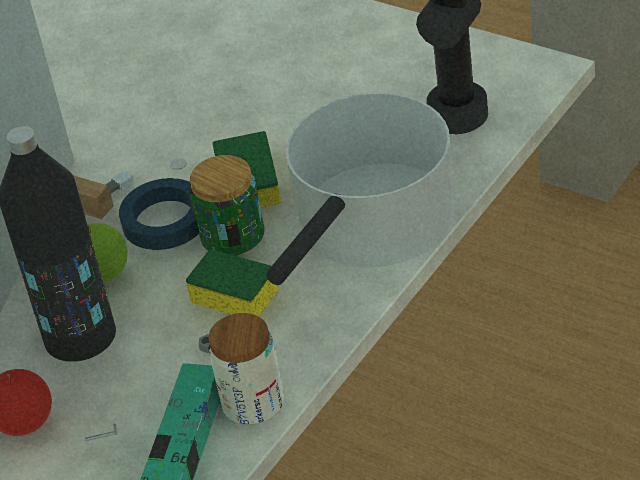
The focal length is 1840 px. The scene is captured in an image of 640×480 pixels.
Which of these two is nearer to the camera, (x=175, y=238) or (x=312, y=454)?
(x=175, y=238)

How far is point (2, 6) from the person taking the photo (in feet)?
7.25

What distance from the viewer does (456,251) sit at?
3.61m

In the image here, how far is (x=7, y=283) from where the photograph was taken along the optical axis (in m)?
2.27

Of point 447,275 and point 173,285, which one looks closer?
point 173,285

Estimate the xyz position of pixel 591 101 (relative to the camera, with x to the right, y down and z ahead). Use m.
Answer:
(0.518, -0.264, 3.508)

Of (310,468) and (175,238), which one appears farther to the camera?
(310,468)

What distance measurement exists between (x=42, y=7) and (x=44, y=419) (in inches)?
34.13

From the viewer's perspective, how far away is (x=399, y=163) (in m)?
2.37

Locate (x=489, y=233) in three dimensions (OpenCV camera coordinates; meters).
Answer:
(0.335, -0.013, 3.639)

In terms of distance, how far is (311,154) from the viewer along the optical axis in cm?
231.5

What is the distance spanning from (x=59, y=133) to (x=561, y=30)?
132.5cm

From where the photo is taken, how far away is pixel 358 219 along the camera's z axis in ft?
7.16

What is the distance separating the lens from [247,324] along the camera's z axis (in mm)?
2022

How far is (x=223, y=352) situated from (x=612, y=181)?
5.907ft

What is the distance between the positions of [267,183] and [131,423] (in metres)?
0.39

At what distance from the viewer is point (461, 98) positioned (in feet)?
7.81
